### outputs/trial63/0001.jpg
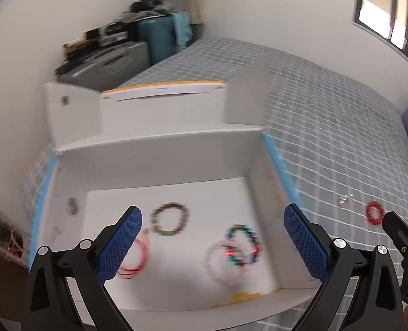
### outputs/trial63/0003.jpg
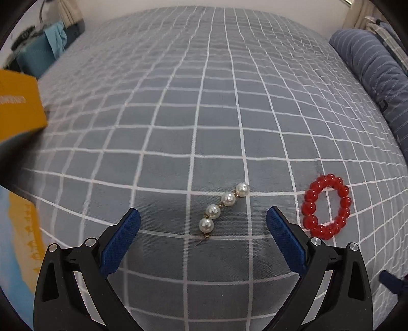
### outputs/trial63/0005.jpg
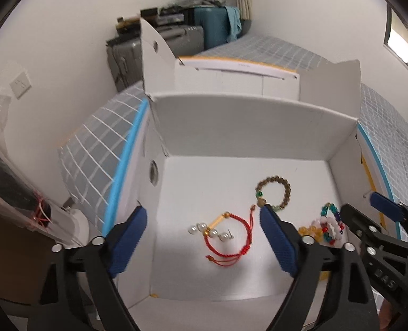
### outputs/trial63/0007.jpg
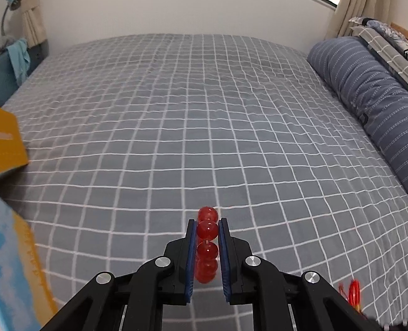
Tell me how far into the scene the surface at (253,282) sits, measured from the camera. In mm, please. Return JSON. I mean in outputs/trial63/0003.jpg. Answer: {"estimate_mm": 93}
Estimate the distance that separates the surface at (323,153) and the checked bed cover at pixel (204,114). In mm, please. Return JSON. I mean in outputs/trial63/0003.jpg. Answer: {"estimate_mm": 159}
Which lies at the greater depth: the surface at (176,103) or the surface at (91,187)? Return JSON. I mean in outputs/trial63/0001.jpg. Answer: {"estimate": "surface at (176,103)"}
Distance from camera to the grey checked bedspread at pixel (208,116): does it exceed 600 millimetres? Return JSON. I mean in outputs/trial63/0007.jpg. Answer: {"estimate": false}
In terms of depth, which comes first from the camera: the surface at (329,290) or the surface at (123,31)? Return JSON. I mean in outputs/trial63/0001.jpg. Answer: {"estimate": "surface at (329,290)"}
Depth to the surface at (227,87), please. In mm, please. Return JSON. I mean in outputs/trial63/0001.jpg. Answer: {"estimate_mm": 435}
